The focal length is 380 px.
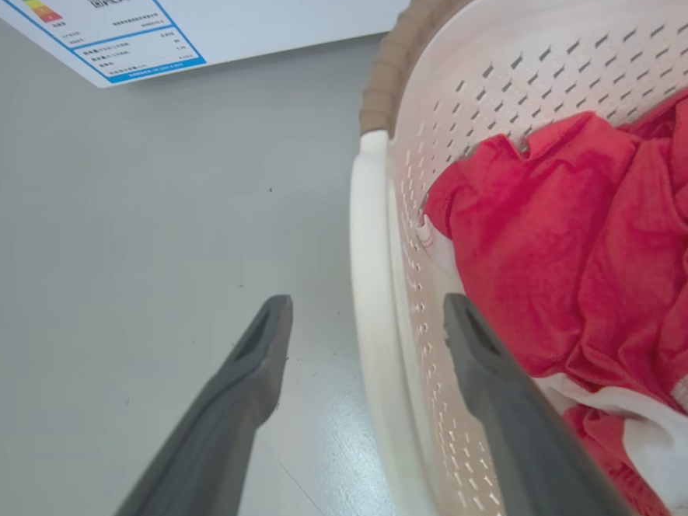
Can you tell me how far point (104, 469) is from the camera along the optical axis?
0.267 metres

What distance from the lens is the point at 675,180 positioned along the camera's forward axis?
0.567 ft

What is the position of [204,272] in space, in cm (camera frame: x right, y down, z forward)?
(-9.3, 0.9, 26.2)

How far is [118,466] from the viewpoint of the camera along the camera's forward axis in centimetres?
26.5

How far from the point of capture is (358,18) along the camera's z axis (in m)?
0.224

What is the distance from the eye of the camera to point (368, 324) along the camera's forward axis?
0.099m

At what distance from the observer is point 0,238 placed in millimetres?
290

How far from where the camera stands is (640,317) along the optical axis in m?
0.177

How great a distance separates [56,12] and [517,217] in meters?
0.261

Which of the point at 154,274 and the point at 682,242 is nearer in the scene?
the point at 682,242

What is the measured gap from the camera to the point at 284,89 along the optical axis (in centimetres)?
25.7

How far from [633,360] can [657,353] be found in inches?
0.42

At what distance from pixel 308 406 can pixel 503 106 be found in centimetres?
20.7

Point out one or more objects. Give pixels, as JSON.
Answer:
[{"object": "blue-edged label", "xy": [112, 19]}]

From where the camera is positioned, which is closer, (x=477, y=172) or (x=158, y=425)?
(x=477, y=172)

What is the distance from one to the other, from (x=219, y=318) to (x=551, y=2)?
242 millimetres

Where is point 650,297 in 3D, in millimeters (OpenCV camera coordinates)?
(149, 19, 173)
